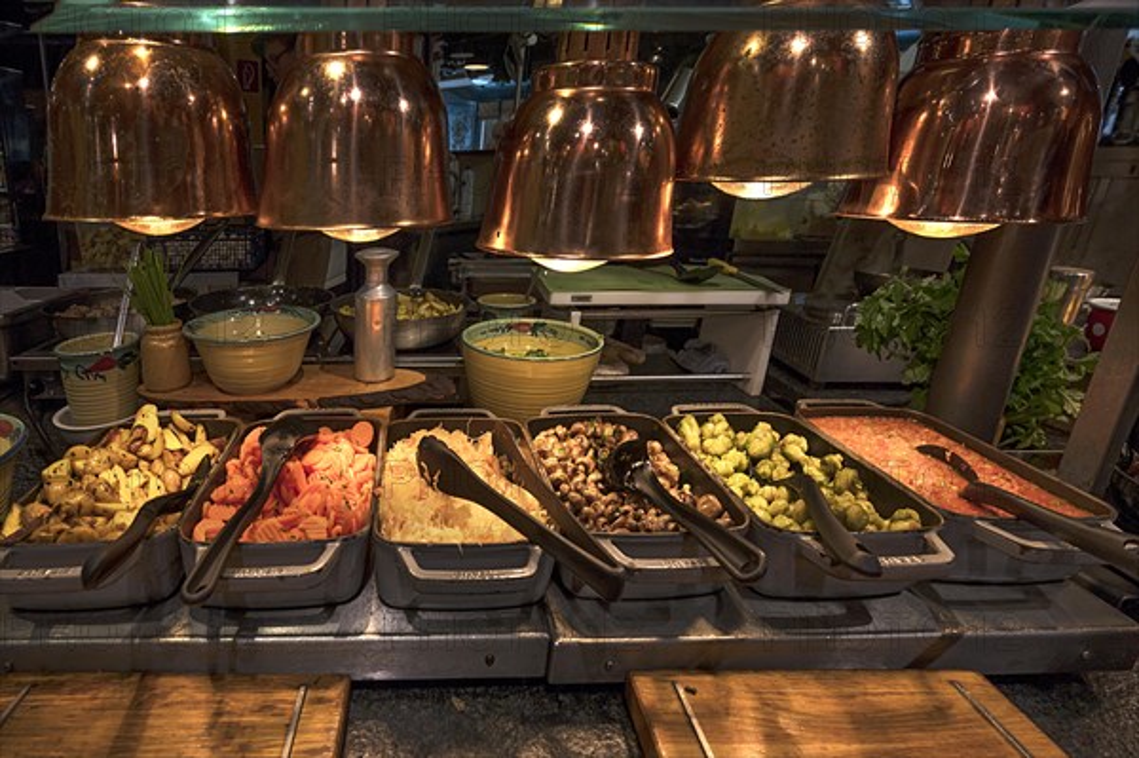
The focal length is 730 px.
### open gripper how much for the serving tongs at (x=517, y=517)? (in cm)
5.5

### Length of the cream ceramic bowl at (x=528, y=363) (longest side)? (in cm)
21.4

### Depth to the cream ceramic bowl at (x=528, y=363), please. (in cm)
113.9

